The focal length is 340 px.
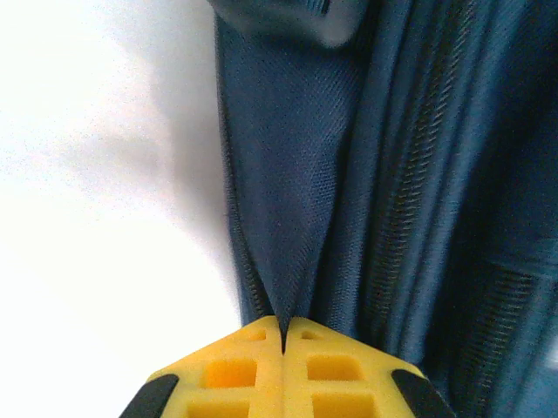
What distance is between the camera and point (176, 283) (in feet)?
0.492

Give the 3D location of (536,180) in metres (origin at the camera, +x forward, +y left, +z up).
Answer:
(0.082, -0.062, 0.006)

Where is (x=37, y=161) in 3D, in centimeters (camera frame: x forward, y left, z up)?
(12.4, 8.8, 1.7)

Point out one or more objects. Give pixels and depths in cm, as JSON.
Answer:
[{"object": "pale table", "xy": [97, 219], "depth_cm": 13.4}]

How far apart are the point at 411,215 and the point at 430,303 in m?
0.026

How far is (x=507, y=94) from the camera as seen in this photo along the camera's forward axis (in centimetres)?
8.3

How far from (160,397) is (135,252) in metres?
0.094

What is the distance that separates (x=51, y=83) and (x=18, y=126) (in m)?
0.019

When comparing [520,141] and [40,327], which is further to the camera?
[40,327]

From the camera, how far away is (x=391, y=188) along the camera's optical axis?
0.087m

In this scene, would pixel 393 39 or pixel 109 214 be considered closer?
pixel 393 39

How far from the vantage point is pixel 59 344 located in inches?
5.28

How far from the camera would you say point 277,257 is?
0.094 m

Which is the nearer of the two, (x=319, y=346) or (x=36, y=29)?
(x=319, y=346)

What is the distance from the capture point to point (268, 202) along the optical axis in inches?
3.72

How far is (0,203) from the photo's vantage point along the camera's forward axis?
0.396 feet

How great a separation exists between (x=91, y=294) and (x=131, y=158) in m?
0.057

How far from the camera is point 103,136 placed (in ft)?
0.430
